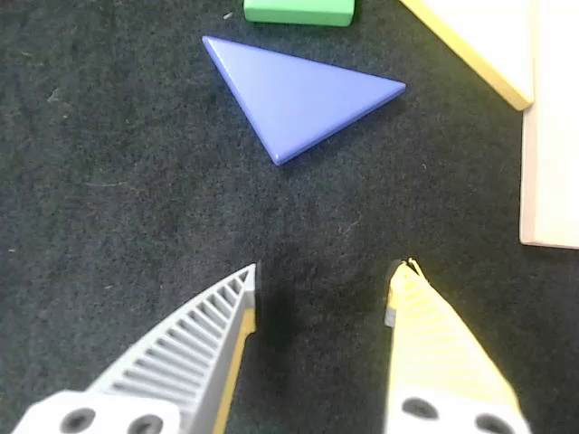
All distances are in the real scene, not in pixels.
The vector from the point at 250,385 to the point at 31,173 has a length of one hundred three millimetres.
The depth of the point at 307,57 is one hundred forty-three millimetres.
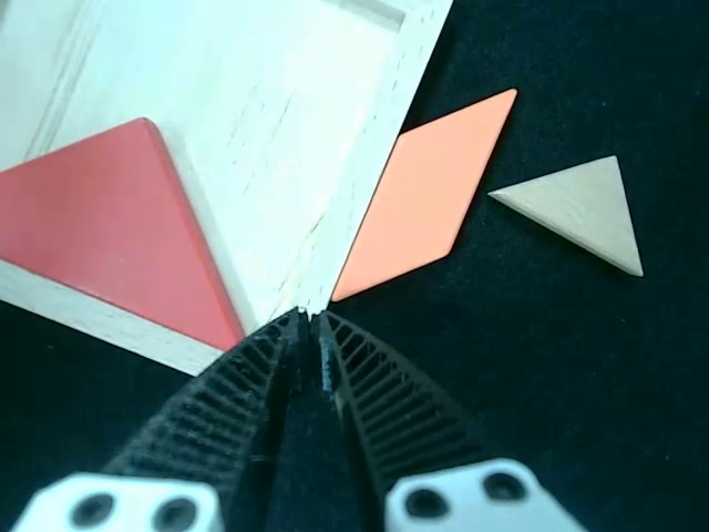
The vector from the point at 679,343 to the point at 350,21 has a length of one hundred thirty-three millimetres.
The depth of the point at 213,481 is eighty millimetres.
